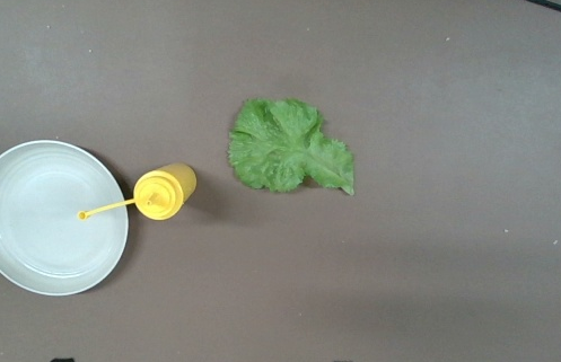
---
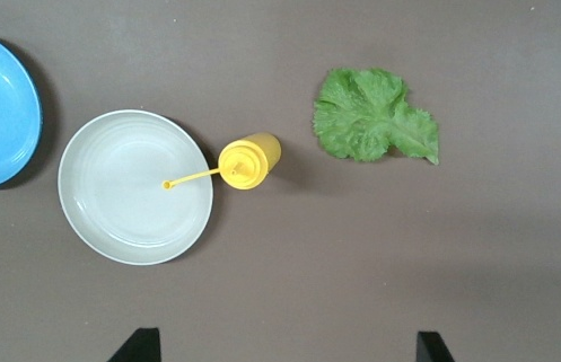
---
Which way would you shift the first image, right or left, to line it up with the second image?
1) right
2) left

1

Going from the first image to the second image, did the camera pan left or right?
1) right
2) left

2

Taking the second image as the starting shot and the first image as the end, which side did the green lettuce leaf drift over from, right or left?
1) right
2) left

1

